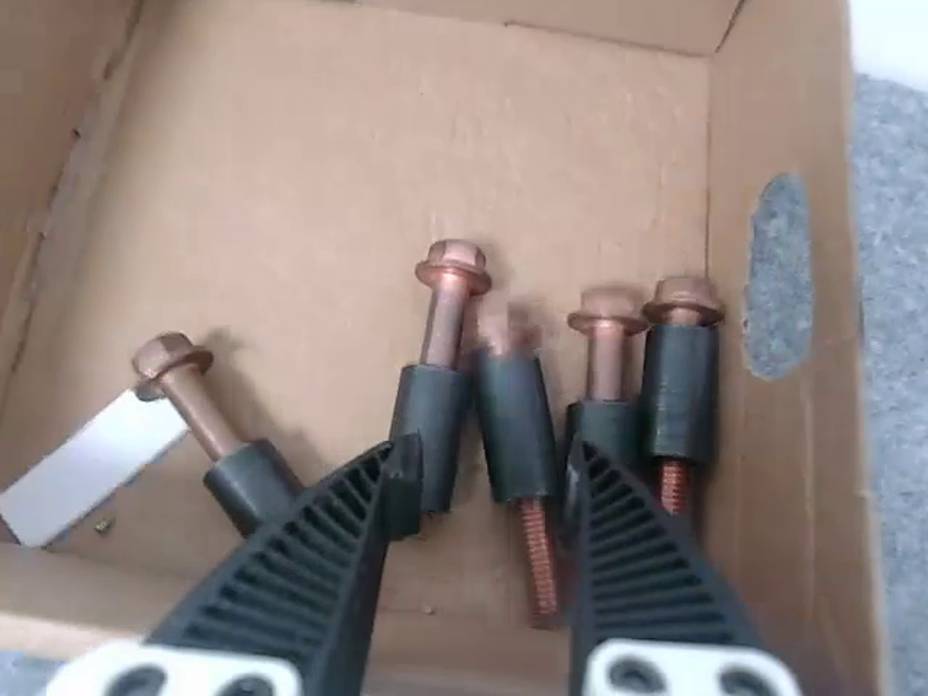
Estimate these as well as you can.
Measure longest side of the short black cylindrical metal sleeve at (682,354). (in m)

approx. 0.033 m

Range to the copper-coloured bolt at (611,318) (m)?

approx. 0.171 m

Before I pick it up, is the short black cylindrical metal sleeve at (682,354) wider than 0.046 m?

no

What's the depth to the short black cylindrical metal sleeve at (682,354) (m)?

approx. 0.166 m

